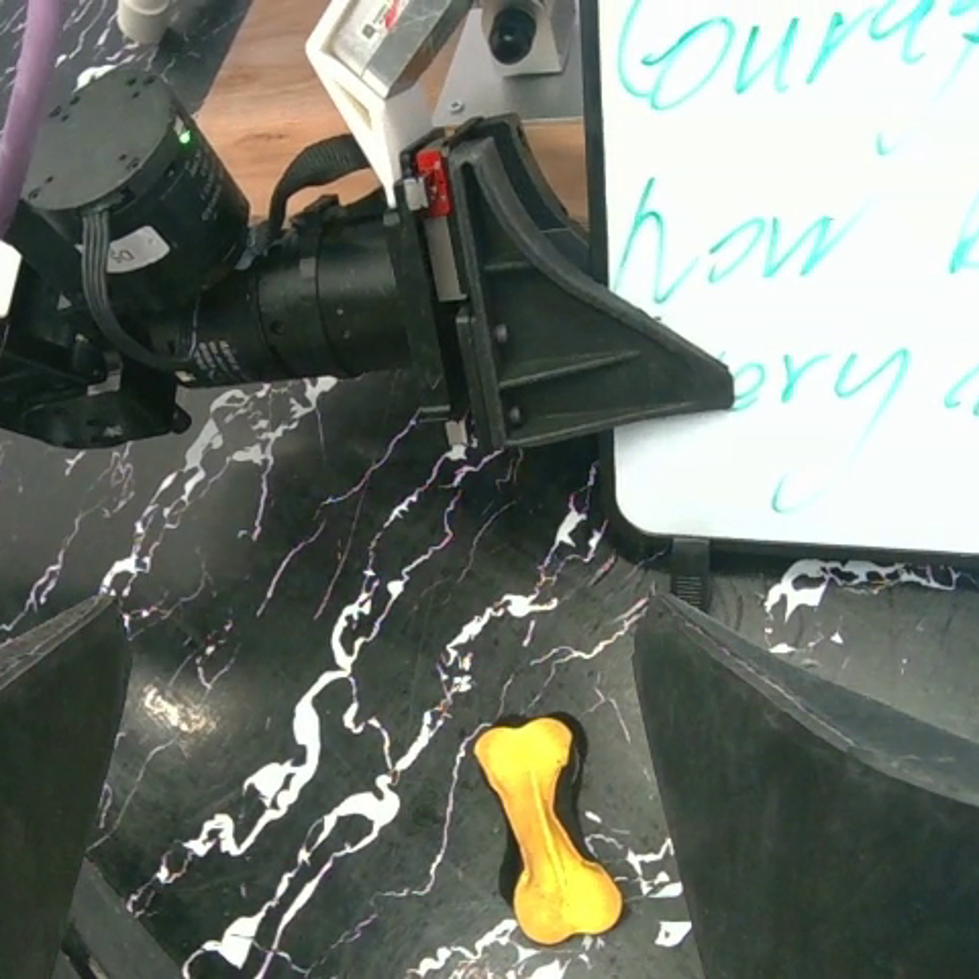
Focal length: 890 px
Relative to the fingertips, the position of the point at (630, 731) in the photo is lower.
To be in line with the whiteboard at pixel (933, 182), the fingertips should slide 16.6 cm right.
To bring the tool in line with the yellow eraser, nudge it right.
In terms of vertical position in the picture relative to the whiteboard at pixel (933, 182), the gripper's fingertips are further down.
